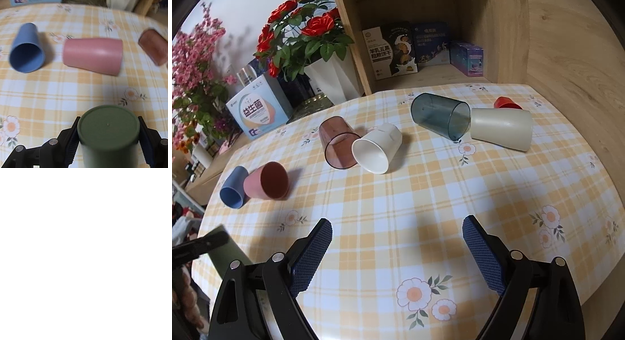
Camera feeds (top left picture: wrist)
Q: Estimate how far the surface at (73, 49) lies from the surface at (14, 127) in the physical scene. Roughly is fine.
A: 17 cm.
Q: Determine the distance from the green cup at pixel (108, 141) to the checked tablecloth at pixel (70, 94). Roughly is fine.
A: 15 cm.
Q: Along the viewing direction, how far away is the checked tablecloth at pixel (70, 94)? Roughly is fine.
A: 22 cm.
Q: Next: the surface at (11, 30) or the green cup at pixel (108, 141), which is closer to the camera?
A: The green cup at pixel (108, 141).
Q: From the surface at (41, 104), how far is the surface at (49, 48)? Roughly is fine.
A: 14 cm.
Q: Estimate the true distance between the surface at (11, 30) and the surface at (15, 31). Roughly is fine.
A: 2 cm.
